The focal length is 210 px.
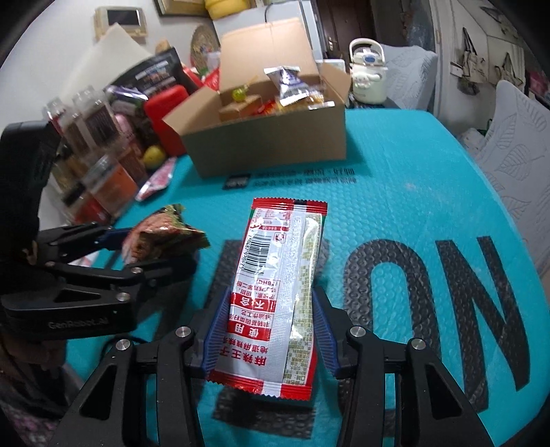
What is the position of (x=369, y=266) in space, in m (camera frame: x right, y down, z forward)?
(0.087, 0.028, 0.171)

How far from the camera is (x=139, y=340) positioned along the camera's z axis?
0.16 metres

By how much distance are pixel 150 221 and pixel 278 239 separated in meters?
0.09

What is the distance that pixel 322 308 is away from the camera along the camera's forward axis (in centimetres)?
9.5

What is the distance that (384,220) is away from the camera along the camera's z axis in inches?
7.78

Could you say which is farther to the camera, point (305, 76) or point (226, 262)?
point (305, 76)

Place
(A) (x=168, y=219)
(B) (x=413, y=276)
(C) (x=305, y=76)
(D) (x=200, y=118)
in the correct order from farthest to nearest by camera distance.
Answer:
(C) (x=305, y=76) → (D) (x=200, y=118) → (B) (x=413, y=276) → (A) (x=168, y=219)

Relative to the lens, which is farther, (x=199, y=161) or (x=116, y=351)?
(x=199, y=161)

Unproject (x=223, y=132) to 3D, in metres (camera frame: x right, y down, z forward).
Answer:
(-0.062, -0.135, 0.255)

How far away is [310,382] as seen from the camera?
0.297 ft

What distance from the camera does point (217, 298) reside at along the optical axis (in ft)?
0.34

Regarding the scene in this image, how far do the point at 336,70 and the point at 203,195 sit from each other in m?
0.29

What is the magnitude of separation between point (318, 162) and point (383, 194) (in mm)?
110

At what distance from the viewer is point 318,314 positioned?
0.320 ft

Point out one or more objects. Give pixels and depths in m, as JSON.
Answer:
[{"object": "teal table", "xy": [412, 205], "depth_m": 0.201}, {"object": "red-and-white packet", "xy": [275, 296], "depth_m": 0.117}, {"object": "open cardboard box", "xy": [271, 141], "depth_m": 0.264}]

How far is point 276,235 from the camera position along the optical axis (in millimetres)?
143

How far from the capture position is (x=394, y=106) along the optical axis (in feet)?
1.44

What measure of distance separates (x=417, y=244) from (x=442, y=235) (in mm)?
36
